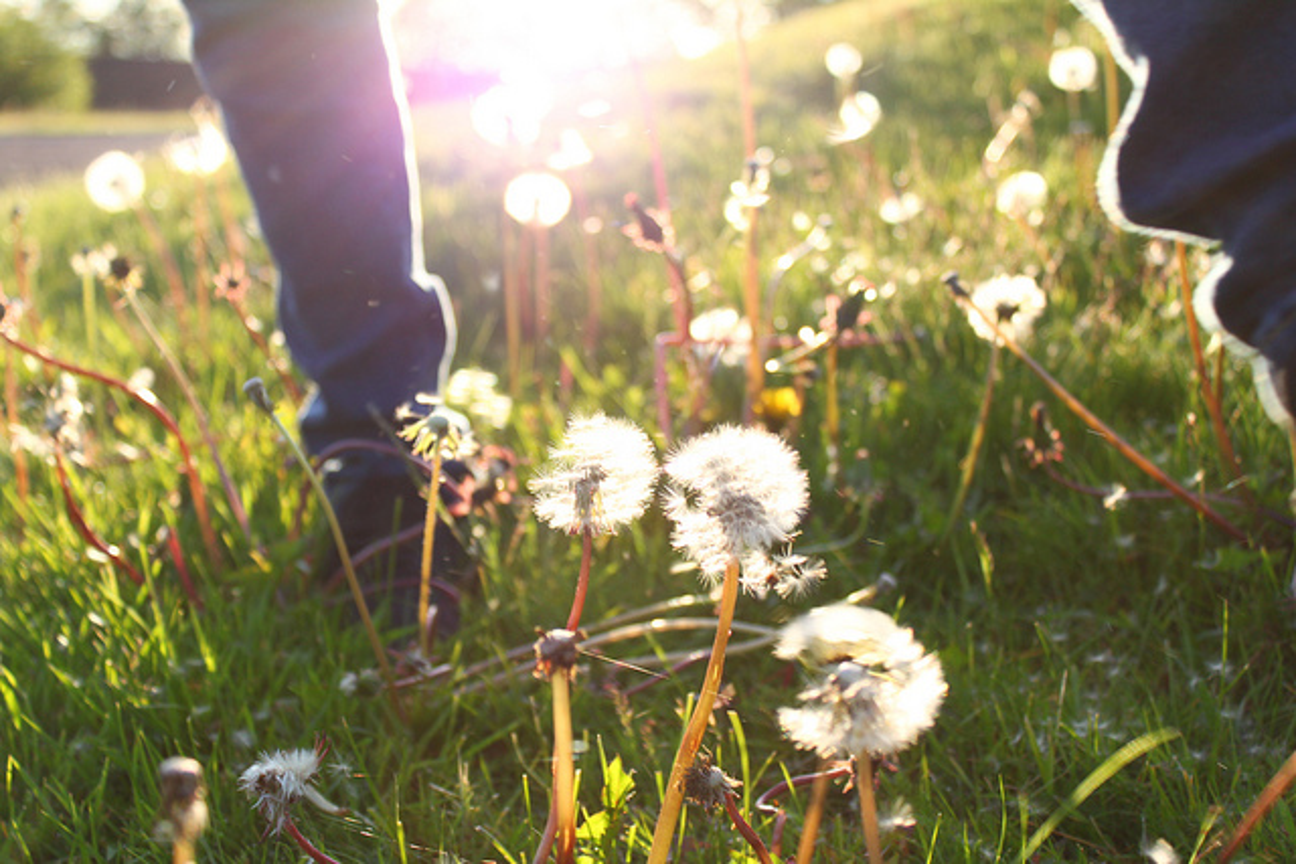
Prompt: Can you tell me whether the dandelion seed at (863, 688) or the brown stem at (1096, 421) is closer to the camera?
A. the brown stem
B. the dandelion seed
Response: B. the dandelion seed

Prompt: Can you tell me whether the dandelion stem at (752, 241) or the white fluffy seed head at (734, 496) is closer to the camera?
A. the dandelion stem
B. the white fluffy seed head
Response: B. the white fluffy seed head

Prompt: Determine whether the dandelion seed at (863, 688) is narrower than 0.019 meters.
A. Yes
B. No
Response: B. No

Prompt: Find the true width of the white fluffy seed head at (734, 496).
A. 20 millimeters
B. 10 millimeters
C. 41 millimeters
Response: C. 41 millimeters

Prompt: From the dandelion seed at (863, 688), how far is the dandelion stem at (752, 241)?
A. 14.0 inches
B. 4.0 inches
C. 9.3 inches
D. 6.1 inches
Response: A. 14.0 inches

